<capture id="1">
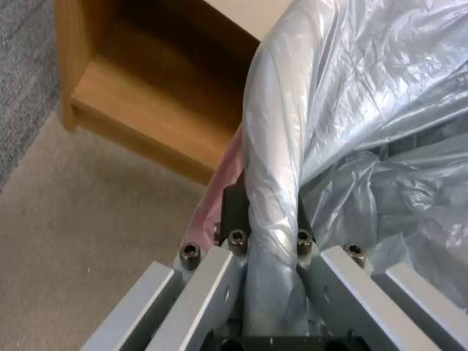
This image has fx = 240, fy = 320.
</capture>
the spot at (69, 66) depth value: 0.339 m
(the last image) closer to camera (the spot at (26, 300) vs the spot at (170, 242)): The spot at (26, 300)
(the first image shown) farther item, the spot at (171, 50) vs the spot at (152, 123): The spot at (171, 50)
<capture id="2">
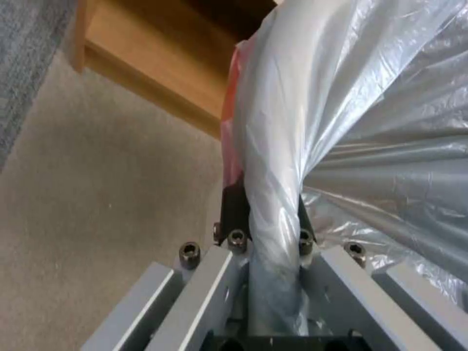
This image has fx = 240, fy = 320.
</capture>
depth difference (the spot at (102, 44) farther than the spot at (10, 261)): 0.075 m
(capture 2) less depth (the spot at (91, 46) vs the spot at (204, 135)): The spot at (91, 46)
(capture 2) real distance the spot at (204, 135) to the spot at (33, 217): 0.315 m
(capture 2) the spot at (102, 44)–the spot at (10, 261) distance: 0.265 m
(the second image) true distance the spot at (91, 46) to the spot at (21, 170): 0.173 m
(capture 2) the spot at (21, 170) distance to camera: 0.337 m
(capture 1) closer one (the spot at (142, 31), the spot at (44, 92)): The spot at (44, 92)
